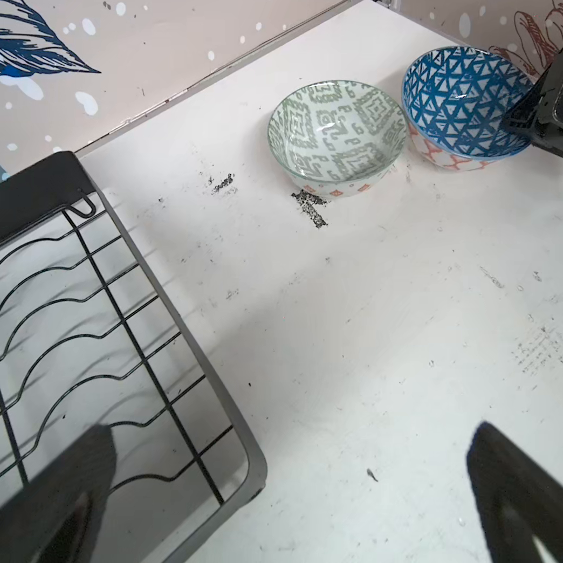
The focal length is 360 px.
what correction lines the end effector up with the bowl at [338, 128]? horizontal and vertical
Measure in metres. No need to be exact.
Translate 0.06 metres to the right and 0.01 metres up.
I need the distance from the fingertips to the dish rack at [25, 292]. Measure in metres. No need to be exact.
Around 0.32 metres to the dish rack at [25, 292].
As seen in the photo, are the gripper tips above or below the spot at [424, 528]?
The gripper tips appear above the spot at [424, 528] in the photo.
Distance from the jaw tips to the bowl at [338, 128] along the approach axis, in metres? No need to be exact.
I'd say 0.31 metres.
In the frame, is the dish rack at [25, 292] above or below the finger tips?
In the frame, the dish rack at [25, 292] is above the finger tips.
